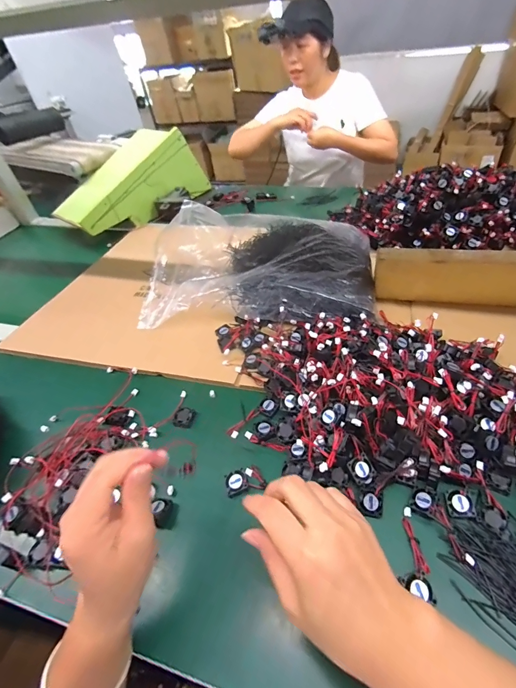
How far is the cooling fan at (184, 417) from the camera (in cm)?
47.4
